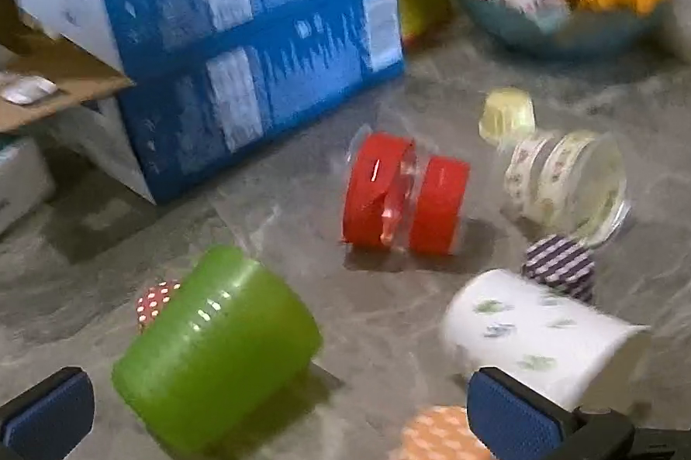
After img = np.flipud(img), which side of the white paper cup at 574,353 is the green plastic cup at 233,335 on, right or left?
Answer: left
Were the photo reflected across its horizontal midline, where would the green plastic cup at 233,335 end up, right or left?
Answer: left
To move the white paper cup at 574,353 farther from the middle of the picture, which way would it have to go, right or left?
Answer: right
